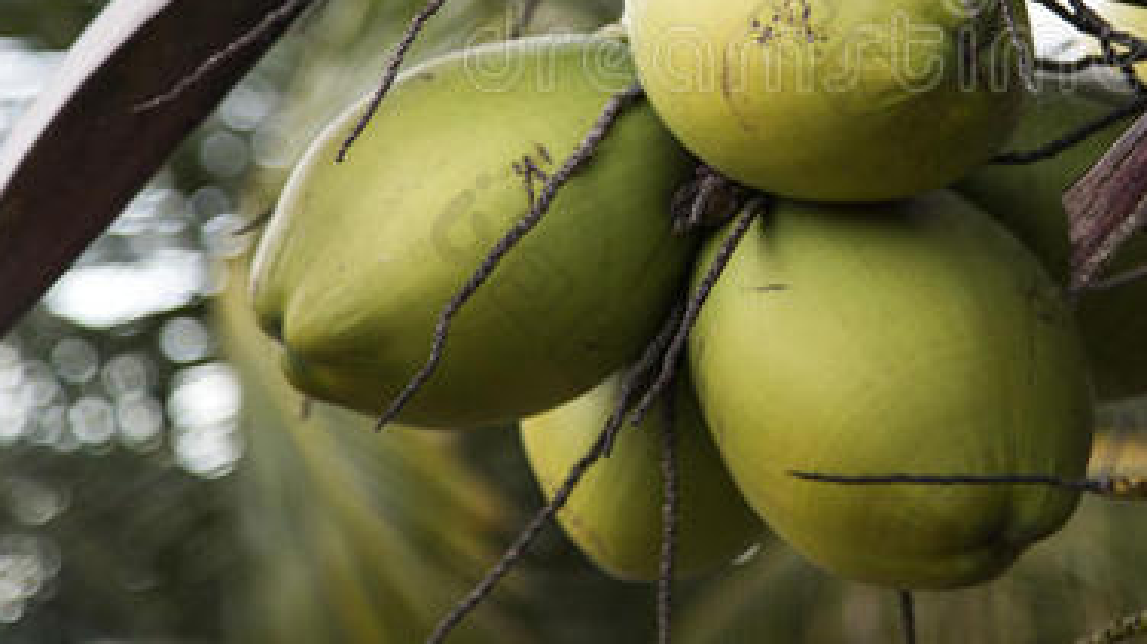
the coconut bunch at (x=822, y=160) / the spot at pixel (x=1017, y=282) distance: 0.13 meters.
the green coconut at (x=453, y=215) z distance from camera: 1.36 meters.
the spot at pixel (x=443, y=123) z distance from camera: 1.40 meters.
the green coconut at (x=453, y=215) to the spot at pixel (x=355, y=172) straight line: 0.07 meters.
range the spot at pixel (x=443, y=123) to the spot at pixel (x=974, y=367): 0.29 meters.
